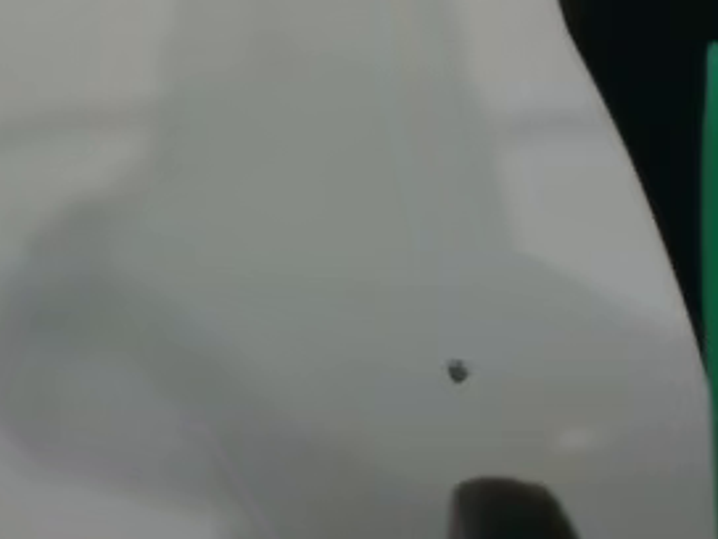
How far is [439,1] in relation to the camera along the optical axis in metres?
0.341

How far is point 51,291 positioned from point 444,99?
9.1cm

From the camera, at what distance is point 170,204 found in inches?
12.32

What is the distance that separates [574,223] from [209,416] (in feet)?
0.285

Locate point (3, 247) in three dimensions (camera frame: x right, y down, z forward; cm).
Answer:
(-6.8, -0.4, 30.4)

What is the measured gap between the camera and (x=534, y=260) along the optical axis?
1.078 feet

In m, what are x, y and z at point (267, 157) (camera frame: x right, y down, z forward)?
(-0.018, -0.022, 0.320)

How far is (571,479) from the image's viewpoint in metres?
0.318

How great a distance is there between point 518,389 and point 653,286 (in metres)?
0.039

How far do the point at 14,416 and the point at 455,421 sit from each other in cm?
8.4

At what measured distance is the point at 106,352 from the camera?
0.301 m

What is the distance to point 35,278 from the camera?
11.93 inches

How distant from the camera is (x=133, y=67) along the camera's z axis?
1.054 ft

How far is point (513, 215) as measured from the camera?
1.083 feet

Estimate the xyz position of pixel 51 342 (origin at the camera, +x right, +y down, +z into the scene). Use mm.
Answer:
(-58, 14, 300)

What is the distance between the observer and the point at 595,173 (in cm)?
34.0

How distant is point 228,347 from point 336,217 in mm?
35
